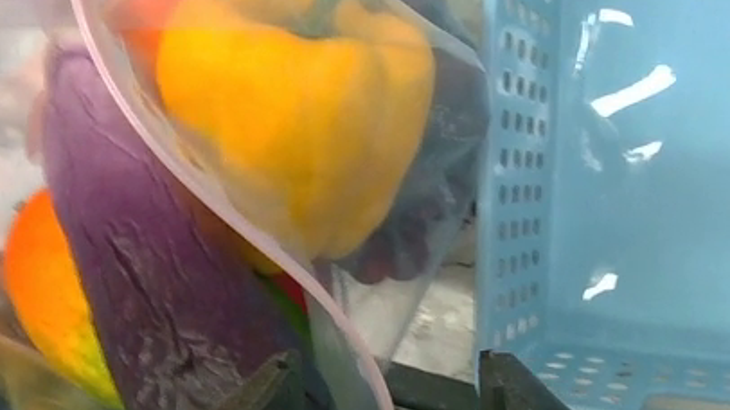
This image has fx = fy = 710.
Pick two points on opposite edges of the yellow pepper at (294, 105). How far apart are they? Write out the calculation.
Actual size ≈ 7.7 cm
Edge pixels: (161, 41), (410, 161)
Apparent size = √((410 − 161)² + (161 − 41)²) = 276 px
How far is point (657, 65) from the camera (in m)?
0.319
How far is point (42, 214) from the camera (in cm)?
20.6
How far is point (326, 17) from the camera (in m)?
0.191
